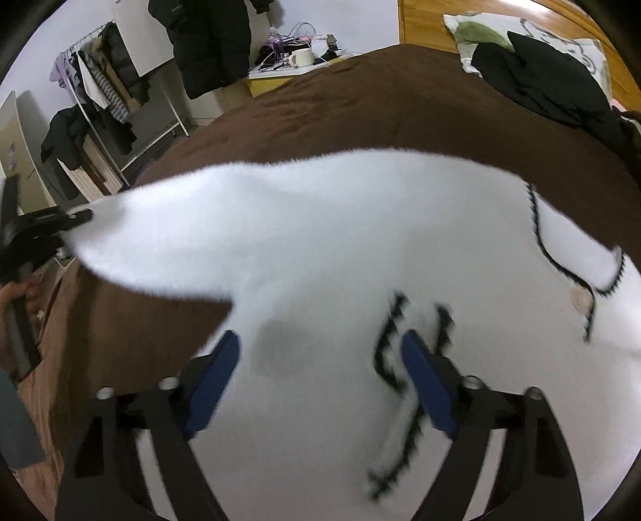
Q1. Can you measure the white fleece jacket at (360, 224) to the trimmed pocket at (384, 347)? No need to be exact. Write numbers in words.
A1. four inches

Q2. Can you measure the point at (274, 467) to the brown bedspread at (360, 108)? No need to be exact. Write numbers in words.
A2. sixteen inches

Q3. Can you measure the point at (295, 170) to the point at (349, 454)? No need to be exact. Write numbers in words.
A3. nine inches

Q4. Can you measure the point at (509, 139) to the point at (350, 227)? No need to be exact. Write numbers in words.
A4. twelve inches

Q5. Can you measure the point at (263, 136) to the point at (293, 190)? No need to be exact. Write numbers in words.
A5. six inches

Q6. What's the distance to the point at (293, 190) from the camera position? No need to be exact. Write numbers in words.
A6. eight inches

Q7. depth of the brown bedspread at (360, 108)
No need to be exact. Write numbers in words.
A7. twelve inches

